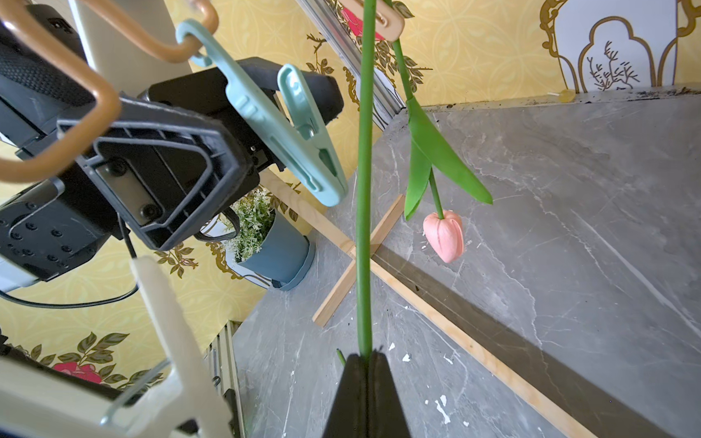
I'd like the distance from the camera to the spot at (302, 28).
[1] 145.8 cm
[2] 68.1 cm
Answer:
2
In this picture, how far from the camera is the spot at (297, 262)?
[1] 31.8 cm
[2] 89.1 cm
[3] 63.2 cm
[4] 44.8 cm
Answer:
3
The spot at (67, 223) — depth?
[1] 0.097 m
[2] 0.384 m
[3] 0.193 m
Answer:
3
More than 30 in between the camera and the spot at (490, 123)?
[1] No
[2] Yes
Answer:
1
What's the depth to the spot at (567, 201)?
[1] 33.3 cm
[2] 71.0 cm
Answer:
1
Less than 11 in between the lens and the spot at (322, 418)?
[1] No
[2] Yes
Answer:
1
